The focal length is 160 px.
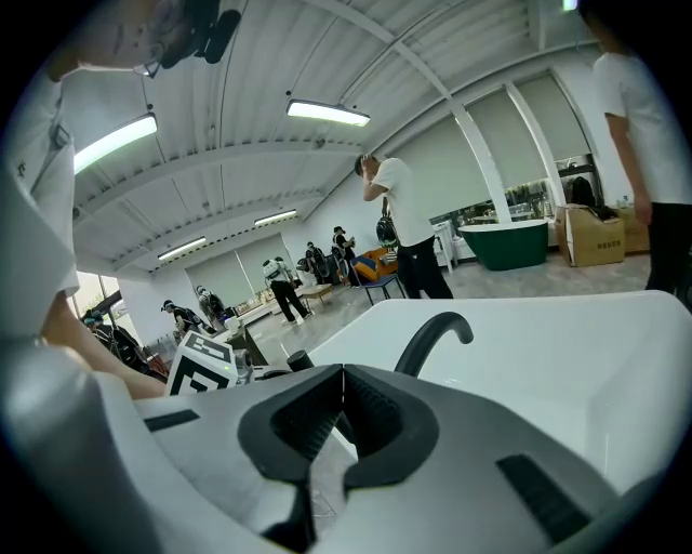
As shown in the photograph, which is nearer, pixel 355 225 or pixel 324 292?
pixel 324 292

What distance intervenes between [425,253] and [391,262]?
2.181 m

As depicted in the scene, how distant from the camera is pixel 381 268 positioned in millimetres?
3140

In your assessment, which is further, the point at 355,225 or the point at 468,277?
the point at 355,225

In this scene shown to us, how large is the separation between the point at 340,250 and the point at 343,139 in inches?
82.76

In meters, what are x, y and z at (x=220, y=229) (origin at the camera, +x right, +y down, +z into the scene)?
(-2.920, -1.182, 3.124)

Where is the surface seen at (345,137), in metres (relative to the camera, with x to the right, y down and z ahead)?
(-0.022, -2.368, 2.192)

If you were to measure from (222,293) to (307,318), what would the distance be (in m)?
2.541

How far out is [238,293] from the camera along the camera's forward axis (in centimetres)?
379.2

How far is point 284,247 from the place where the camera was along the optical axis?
4263mm

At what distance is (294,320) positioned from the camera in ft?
10.163

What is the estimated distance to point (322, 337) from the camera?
2.157m

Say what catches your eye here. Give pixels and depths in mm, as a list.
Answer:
- faucet (431, 337): 139 mm

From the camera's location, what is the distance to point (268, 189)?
2.767 metres

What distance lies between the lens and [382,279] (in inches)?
82.11

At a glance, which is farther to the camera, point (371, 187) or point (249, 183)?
point (249, 183)

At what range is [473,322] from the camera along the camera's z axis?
0.601 meters

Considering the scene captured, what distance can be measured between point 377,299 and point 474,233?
1.664 m
